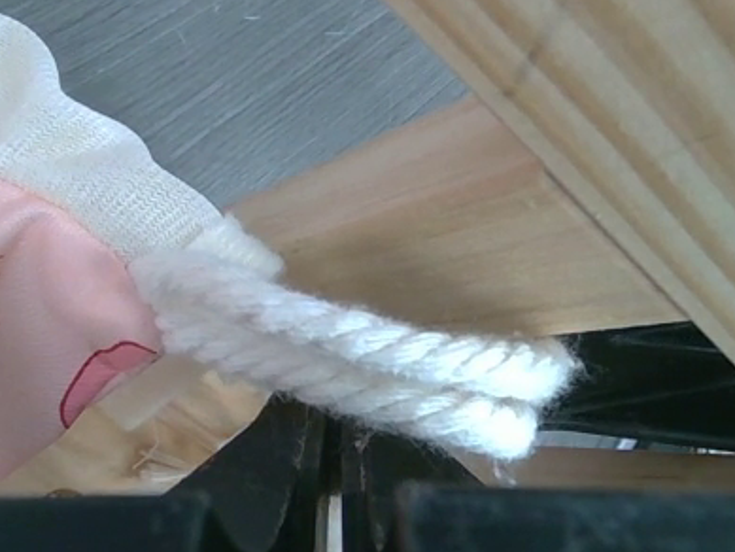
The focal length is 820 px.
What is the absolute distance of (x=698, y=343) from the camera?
124mm

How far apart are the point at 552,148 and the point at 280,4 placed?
344mm

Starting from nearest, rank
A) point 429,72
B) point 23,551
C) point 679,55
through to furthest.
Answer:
point 23,551
point 679,55
point 429,72

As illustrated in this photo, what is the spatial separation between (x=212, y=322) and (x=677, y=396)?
0.257 ft

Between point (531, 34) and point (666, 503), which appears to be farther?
point (531, 34)

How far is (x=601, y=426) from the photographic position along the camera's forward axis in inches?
5.23

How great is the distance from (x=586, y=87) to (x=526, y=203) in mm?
19

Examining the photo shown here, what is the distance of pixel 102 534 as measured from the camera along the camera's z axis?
3.3cm

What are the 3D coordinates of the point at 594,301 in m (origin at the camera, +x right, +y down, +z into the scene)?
(0.026, 0.003, 0.093)

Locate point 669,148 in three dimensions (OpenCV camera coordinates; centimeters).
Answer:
(2.4, -1.0, 6.6)

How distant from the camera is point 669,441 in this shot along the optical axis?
5.25 inches

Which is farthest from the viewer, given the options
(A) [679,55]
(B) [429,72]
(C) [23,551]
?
(B) [429,72]

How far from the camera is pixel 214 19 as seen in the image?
36.6 cm

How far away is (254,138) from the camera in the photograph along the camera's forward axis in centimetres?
37.1

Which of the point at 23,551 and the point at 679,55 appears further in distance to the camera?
the point at 679,55

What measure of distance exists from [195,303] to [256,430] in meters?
0.019

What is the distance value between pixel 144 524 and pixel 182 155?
0.327 metres

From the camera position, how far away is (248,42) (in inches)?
14.81

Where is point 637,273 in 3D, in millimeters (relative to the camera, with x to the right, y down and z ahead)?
(28, 0, 85)

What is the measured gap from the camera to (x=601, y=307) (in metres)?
0.094

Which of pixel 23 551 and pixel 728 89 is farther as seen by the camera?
pixel 728 89

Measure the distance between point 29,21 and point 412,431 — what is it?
0.926 feet

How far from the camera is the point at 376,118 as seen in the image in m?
0.418
